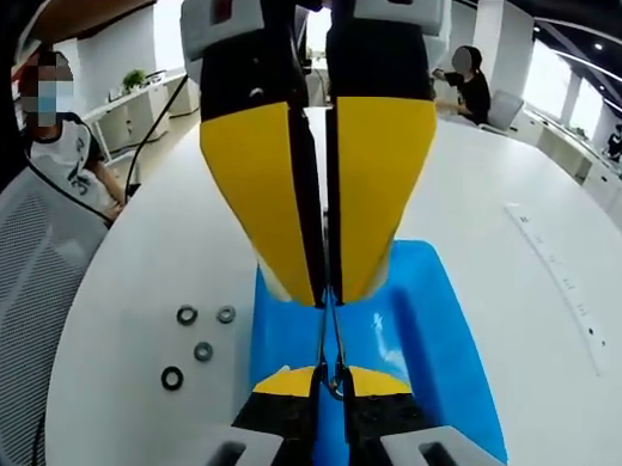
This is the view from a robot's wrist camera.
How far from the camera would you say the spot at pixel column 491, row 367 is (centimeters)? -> ~14.0 centimetres
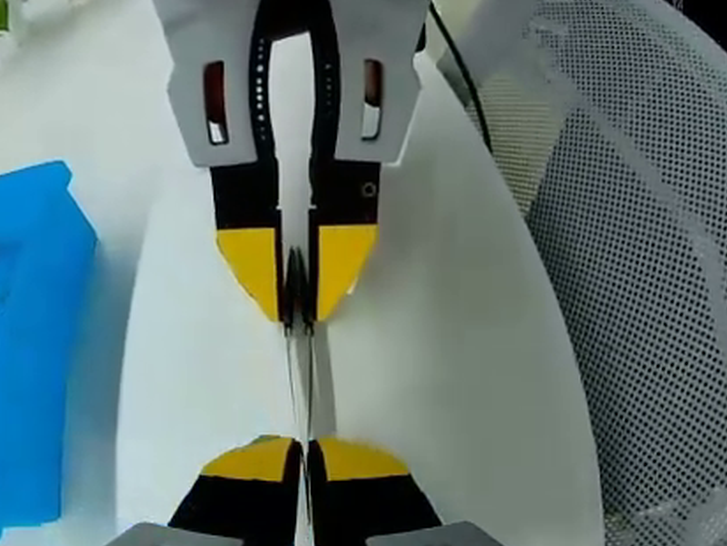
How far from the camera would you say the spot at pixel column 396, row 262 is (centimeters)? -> ~17.8 centimetres
